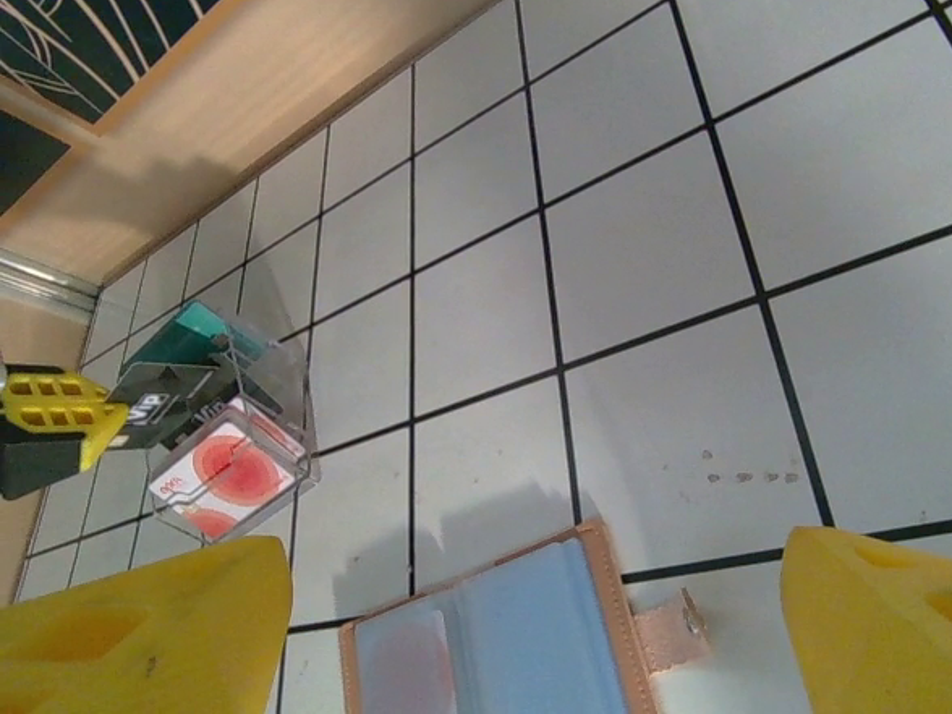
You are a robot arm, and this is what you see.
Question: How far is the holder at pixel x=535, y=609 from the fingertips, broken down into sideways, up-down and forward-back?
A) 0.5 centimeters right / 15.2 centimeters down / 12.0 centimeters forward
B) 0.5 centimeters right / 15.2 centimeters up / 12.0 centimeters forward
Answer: A)

